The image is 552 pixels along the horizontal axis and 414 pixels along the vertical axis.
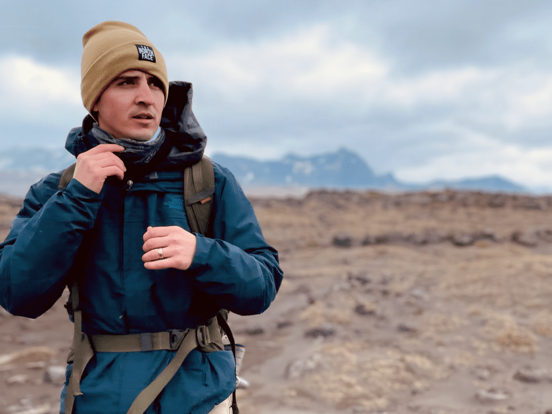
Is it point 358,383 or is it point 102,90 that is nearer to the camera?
point 102,90

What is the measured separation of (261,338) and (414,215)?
1784 centimetres

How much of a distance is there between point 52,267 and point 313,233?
21017 mm

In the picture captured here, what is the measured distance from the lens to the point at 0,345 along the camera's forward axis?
811 cm

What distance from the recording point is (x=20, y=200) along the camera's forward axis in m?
27.4

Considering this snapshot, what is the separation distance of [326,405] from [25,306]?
5060 millimetres

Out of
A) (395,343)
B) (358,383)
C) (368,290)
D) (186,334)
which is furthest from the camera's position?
(368,290)

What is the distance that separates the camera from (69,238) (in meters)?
1.54

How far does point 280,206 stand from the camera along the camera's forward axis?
1084 inches

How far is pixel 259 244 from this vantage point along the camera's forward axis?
183cm

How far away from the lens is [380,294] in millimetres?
11046

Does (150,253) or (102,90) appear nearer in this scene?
(150,253)

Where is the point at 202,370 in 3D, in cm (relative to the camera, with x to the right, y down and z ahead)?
(-30, 67, 176)

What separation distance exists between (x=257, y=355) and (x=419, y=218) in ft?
60.1

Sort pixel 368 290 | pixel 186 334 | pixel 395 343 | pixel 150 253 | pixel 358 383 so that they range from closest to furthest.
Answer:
pixel 150 253 < pixel 186 334 < pixel 358 383 < pixel 395 343 < pixel 368 290

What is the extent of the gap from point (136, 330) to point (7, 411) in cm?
539

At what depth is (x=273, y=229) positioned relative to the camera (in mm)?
22812

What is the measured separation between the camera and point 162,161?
180cm

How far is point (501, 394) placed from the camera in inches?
236

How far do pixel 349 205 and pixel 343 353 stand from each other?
21.1 metres

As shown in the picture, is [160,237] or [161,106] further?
[161,106]

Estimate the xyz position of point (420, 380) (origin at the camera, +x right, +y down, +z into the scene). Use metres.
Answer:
(2.18, 2.60, 6.54)

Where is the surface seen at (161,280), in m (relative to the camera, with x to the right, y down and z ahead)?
(-0.46, 0.29, 1.70)
